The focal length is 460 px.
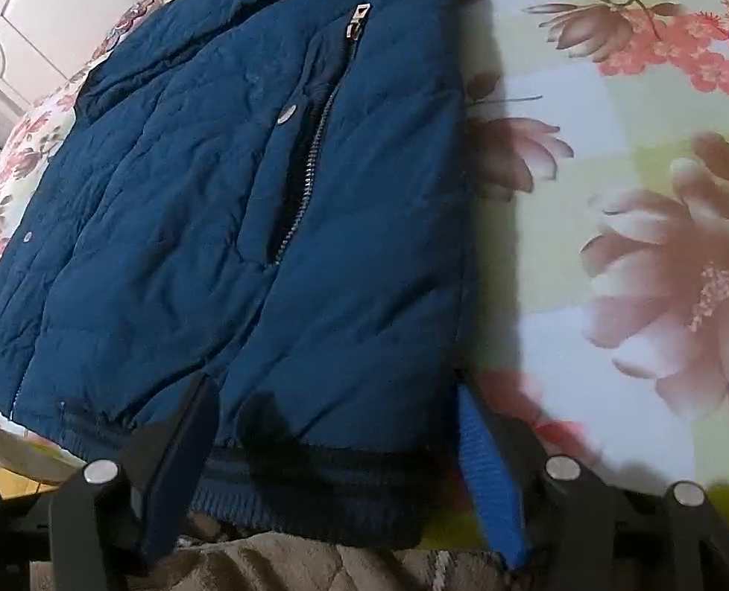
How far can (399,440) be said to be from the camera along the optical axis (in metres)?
0.11

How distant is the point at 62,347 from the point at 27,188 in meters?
0.48

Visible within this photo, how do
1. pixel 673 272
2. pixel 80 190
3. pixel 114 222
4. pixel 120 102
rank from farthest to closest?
pixel 120 102
pixel 80 190
pixel 114 222
pixel 673 272

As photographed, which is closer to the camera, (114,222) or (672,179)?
(672,179)

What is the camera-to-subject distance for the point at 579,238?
134 mm

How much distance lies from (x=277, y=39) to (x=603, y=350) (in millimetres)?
276

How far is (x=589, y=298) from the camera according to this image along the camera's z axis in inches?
4.90

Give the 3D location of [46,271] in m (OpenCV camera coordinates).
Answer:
(-0.230, -0.015, 0.276)

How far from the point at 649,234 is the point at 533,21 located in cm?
13.9

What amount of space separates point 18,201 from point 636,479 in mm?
690

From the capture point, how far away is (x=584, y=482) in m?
0.07

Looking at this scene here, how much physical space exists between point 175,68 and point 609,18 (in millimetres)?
369

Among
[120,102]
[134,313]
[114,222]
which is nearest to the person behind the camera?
[134,313]

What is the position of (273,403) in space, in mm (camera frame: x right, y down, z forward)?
(-25, 31, 127)

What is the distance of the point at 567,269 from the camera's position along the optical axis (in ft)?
0.43

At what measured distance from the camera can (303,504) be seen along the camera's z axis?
11.2cm

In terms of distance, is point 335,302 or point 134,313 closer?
point 335,302

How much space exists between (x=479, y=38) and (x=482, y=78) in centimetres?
3.7

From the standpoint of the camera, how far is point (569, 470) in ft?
0.25

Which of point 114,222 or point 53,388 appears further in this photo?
point 114,222

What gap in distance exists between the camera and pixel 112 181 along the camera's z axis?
0.28 m

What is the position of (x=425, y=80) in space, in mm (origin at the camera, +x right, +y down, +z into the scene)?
(26, -86, 171)

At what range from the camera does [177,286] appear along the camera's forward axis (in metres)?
0.18
